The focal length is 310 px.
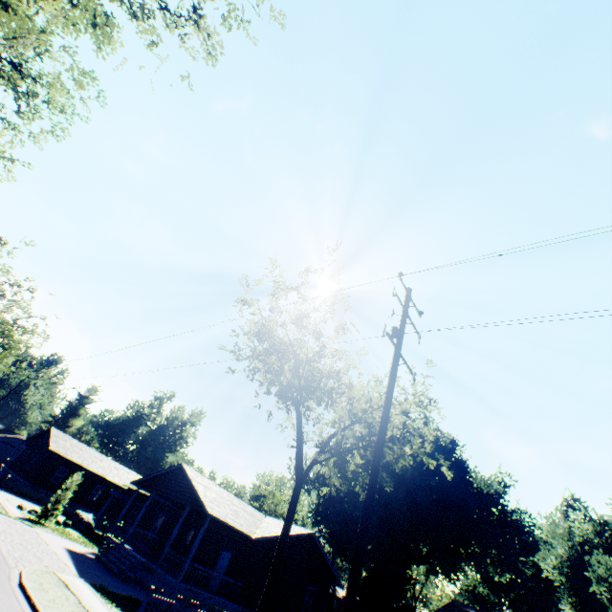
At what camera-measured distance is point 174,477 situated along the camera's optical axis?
23.6m

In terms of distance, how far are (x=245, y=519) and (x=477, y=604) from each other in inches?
2854

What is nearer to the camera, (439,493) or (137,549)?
(137,549)

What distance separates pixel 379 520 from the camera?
35844 mm

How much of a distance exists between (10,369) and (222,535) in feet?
250

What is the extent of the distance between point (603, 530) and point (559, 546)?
228 inches

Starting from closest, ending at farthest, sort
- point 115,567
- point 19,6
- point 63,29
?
1. point 19,6
2. point 63,29
3. point 115,567

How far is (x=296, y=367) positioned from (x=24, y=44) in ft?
55.9

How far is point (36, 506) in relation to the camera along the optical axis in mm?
29453

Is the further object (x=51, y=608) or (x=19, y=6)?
(x=19, y=6)

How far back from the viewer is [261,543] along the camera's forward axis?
21609 millimetres

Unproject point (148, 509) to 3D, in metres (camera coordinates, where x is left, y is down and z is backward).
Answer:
(15.53, 20.07, -30.22)

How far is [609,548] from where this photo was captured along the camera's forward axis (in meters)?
35.7

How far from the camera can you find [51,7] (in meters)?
9.87

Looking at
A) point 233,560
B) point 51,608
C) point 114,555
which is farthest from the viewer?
point 233,560

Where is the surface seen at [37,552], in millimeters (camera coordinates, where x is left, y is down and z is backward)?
(12970, 11907, -14797)

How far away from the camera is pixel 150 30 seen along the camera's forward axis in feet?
38.7

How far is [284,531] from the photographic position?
50.4 ft

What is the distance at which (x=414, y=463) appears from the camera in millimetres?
39438

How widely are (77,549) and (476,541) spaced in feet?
139

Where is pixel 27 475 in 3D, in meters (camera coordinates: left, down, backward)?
(30.89, 18.81, -33.91)

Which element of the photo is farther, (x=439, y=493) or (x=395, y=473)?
(x=395, y=473)

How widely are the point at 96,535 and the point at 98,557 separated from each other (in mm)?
13302
